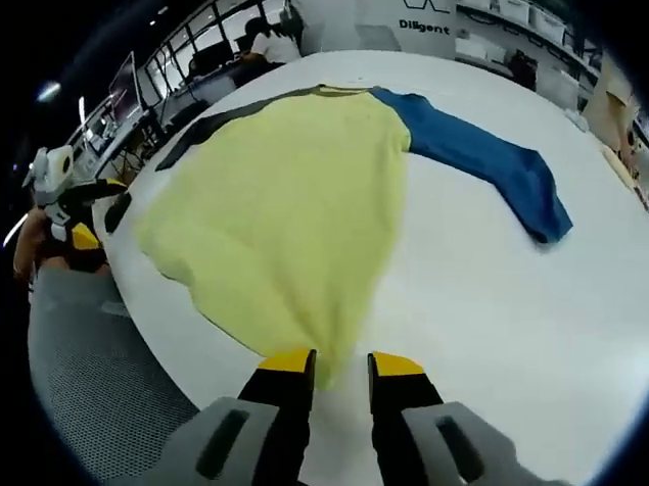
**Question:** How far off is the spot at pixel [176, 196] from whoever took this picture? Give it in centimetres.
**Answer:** Along the camera's viewing axis, the spot at pixel [176, 196] is 25.7 cm out.

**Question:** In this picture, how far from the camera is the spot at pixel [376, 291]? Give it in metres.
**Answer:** The spot at pixel [376, 291] is at a depth of 0.139 m.

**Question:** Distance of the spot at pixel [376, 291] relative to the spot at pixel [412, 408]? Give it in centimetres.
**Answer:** A straight line from the spot at pixel [412, 408] to the spot at pixel [376, 291] would be 9.0 cm long.

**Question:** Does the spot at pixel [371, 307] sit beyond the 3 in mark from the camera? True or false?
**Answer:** true

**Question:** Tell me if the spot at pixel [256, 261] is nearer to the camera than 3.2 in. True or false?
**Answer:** false

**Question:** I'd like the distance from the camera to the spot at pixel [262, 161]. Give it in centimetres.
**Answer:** The depth of the spot at pixel [262, 161] is 24.2 cm.

